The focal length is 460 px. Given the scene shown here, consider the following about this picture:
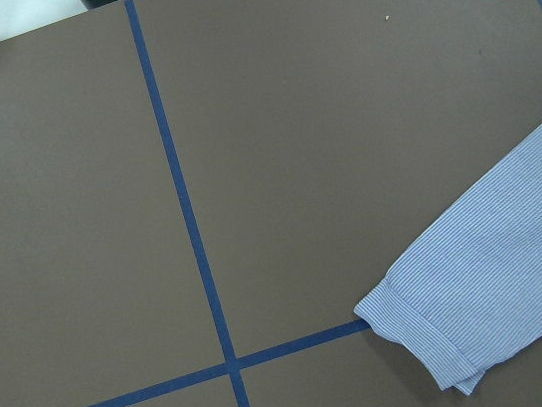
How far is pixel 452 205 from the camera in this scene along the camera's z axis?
0.430m

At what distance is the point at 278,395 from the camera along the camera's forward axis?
0.403 meters

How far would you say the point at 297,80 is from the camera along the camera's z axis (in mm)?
470

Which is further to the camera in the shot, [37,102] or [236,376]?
[37,102]

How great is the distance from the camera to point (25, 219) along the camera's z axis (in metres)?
0.454

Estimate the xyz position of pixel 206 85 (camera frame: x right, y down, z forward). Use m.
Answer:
(-0.066, -0.121, 0.475)

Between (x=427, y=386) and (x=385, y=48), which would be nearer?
(x=427, y=386)

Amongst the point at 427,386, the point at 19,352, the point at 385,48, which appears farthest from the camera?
the point at 385,48

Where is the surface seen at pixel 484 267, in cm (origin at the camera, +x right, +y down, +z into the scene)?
(19.1, 5.7, 41.9)

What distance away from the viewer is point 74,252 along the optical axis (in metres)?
0.444

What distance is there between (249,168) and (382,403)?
243mm

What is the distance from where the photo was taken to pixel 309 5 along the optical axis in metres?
0.488

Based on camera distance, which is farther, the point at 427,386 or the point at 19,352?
the point at 19,352

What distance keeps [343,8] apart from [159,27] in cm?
19.4

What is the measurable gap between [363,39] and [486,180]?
184 mm

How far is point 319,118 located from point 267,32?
0.362 ft

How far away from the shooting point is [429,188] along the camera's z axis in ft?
1.434

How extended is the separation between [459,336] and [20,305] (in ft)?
1.323

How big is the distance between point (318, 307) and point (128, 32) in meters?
0.348

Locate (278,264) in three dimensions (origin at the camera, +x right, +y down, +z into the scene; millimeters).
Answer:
(7, 56, 429)

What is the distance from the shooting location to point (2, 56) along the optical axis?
0.498 m

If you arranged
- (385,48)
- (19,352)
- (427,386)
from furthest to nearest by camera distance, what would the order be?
(385,48) → (19,352) → (427,386)

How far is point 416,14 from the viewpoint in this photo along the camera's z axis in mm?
477
